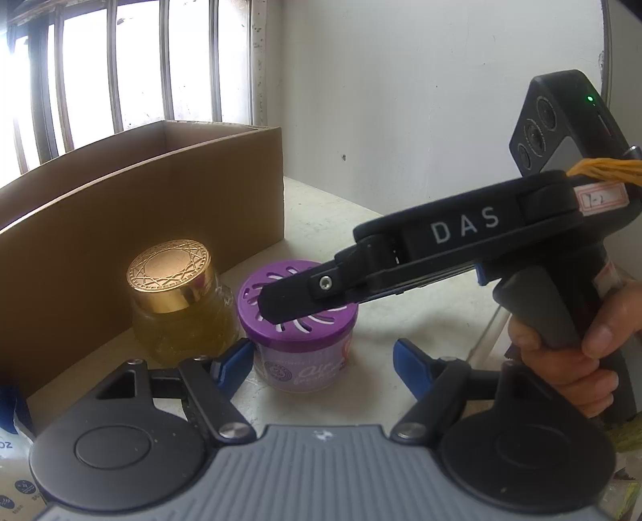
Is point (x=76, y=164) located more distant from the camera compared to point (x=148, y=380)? Yes
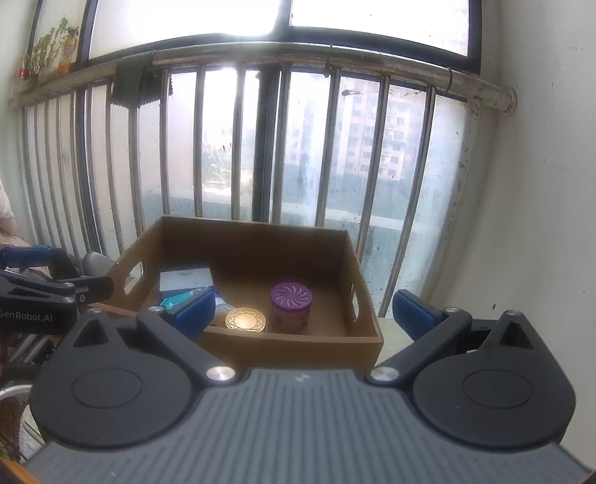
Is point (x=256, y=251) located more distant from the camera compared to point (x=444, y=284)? No
